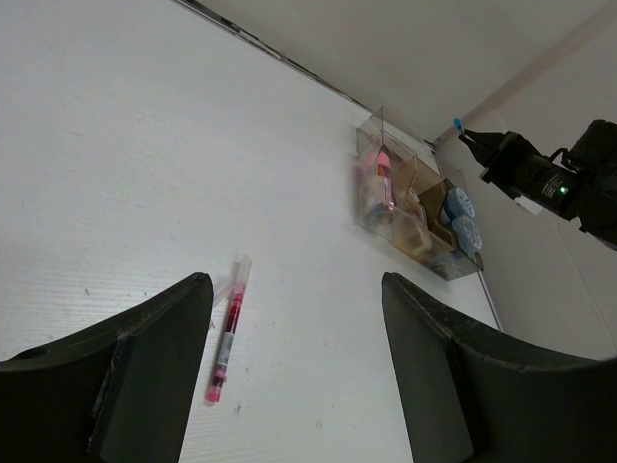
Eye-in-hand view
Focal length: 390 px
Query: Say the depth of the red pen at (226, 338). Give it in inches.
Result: approx. 13.3 in
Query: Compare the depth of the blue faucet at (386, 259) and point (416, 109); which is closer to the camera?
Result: This image doesn't seem to have a blue faucet in it.
